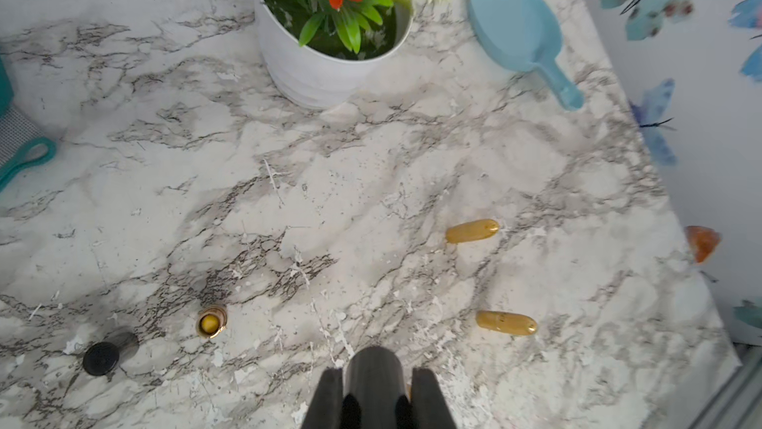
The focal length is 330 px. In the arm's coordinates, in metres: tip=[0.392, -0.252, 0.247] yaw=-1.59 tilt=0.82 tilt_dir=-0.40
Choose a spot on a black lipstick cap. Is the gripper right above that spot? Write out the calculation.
Black lipstick cap: pixel (372, 387)
Where the gripper would land: (370, 383)
Offset right in the image ≈ -0.003 m
Offset up in the image ≈ 0.001 m
Image right, in the arm's axes = (cos(yaw), sin(yaw)) = (cos(-1.59), sin(-1.59)) = (-0.019, -1.000)
Image up, in the arm's axes = (-sin(yaw), cos(yaw)) = (1.000, -0.019)
Move = offset right × image right + offset up × image up = -0.003 × (-0.019, -1.000) + 0.001 × (1.000, -0.019) = (0.001, 0.003) m
Target = tip + move = (0.392, -0.252) + (0.001, 0.003) = (0.393, -0.249) m
Distance to move = √(0.001² + 0.003²) = 0.003 m
Lined up (within 0.02 m)? 0.003 < 0.02, so yes
